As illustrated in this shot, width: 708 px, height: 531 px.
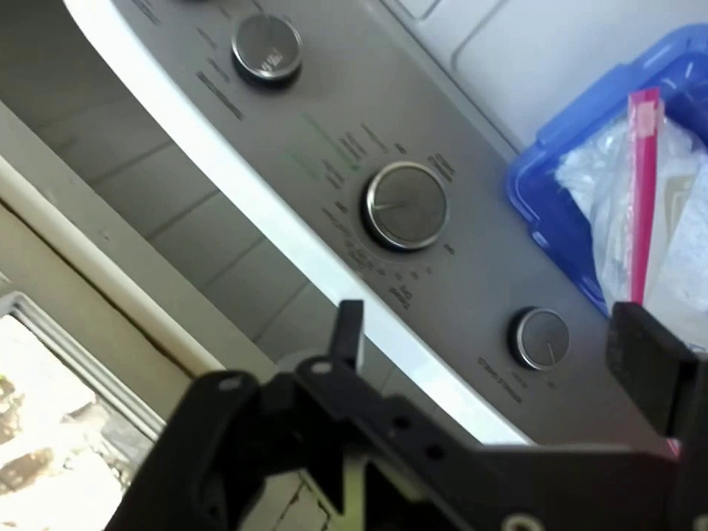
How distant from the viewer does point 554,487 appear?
0.085 metres

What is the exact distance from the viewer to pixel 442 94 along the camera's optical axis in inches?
17.91

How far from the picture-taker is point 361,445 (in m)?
0.091

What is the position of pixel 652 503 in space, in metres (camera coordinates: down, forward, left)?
(0.036, 0.080, -0.046)

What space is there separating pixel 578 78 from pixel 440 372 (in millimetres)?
258

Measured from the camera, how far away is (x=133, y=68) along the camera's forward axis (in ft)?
1.307

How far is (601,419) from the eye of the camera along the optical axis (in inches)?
17.50

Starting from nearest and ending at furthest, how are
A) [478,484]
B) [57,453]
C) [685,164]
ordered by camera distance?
[478,484] → [685,164] → [57,453]

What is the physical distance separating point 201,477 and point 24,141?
56.3cm

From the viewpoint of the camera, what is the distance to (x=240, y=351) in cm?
57.2

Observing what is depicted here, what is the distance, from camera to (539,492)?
0.084 metres

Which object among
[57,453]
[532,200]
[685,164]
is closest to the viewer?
[685,164]

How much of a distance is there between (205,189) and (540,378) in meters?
0.476

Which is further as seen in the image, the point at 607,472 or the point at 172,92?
the point at 172,92

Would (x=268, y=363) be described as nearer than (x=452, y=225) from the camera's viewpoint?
No

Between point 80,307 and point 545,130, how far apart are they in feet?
1.526

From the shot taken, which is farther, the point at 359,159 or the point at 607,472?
the point at 359,159

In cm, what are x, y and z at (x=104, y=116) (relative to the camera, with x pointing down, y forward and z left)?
(-17.9, 66.6, 29.8)

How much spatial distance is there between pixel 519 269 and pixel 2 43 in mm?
613

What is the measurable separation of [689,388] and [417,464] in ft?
0.251

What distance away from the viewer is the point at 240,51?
1.288 feet

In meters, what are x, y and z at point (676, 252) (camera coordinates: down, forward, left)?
(-0.009, 0.375, -0.230)

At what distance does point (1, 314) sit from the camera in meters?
0.500
